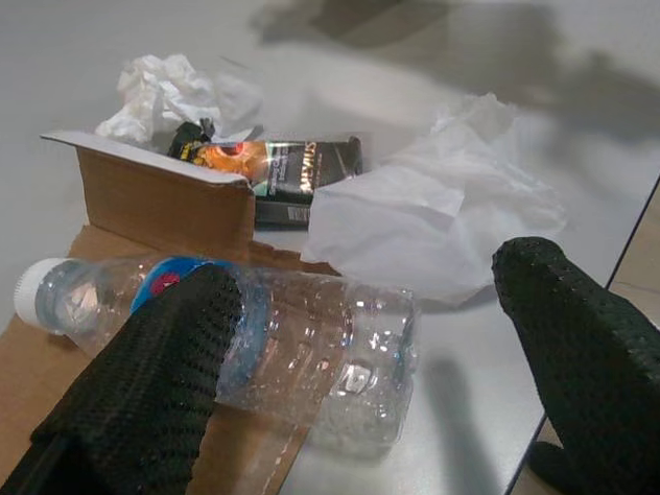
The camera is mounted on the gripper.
Can you tell how far pixel (582, 94) is from the camera? Measure in inches. No need to be exact. Don't use digits.

Ten inches.

what's the real distance pixel (154, 325) to pixel (296, 48)
Measure in inches. No need to be exact. Don't use digits.

Twelve inches.

Looking at this photo, would you say pixel (154, 325) is nearer to the camera than pixel (281, 403)? Yes or no?

Yes.

Please tell me the depth of pixel (364, 370) as seen from the camera. Measure in inches. No need to be exact. Don't use digits.

Five inches.

Guess how far pixel (380, 423) is from the lens. Measure in inches. No need to be exact. Don't use digits.

Six inches.

At what distance from the camera does pixel (296, 48) appear? Measure in inches. No need to be exact. Don't use digits.

Twelve inches.

